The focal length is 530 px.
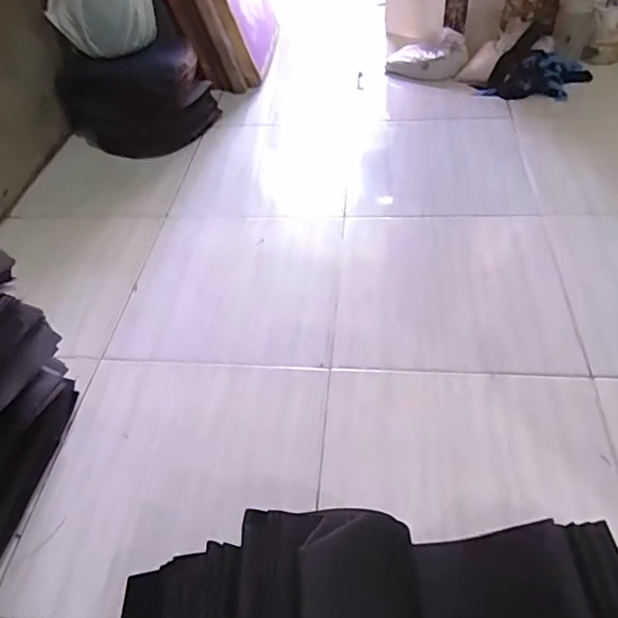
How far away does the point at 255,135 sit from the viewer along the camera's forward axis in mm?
1383

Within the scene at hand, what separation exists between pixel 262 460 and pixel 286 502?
0.069 metres

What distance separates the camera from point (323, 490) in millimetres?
727

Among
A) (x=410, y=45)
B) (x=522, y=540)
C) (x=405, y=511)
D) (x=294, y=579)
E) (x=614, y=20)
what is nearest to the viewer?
(x=294, y=579)

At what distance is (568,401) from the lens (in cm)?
78.2

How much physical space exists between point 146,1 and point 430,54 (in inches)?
28.90

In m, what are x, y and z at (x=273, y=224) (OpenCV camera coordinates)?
(-0.076, -0.181, 1.143)

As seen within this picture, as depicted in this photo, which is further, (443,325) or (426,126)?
(426,126)

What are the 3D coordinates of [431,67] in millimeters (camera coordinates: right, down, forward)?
(330, -652, 1446)

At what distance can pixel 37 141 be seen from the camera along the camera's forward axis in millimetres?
1284

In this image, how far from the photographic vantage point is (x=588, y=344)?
84.8cm

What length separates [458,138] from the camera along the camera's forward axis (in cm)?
125.2

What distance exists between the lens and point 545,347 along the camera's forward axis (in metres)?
0.855

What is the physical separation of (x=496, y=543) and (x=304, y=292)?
537mm

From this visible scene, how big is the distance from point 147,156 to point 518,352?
3.242 feet

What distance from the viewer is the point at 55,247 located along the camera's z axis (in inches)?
40.02

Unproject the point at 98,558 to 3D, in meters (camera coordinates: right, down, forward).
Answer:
(-0.271, 0.322, 0.680)

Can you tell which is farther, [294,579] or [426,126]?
[426,126]

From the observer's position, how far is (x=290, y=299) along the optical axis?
38.62 inches

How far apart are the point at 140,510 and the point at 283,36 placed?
1.562m

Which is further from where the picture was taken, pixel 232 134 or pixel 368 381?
pixel 232 134

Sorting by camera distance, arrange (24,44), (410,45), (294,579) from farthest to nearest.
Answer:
(410,45) > (24,44) > (294,579)

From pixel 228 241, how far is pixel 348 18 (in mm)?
1175
